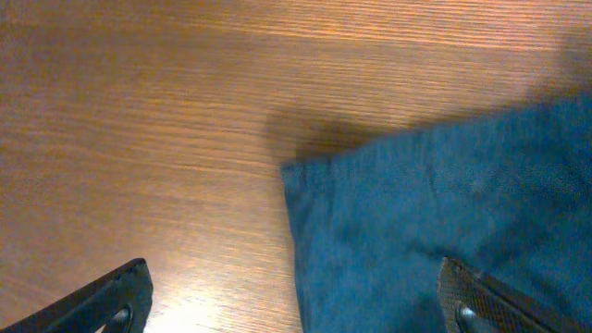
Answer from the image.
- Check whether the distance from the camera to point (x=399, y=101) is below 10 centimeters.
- No
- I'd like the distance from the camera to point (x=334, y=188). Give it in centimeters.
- That's 22.1 centimeters.
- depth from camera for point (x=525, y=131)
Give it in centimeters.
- I'd say 19.8 centimeters.
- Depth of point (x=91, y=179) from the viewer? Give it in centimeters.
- 25.4 centimeters, roughly.
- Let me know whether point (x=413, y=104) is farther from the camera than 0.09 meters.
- Yes
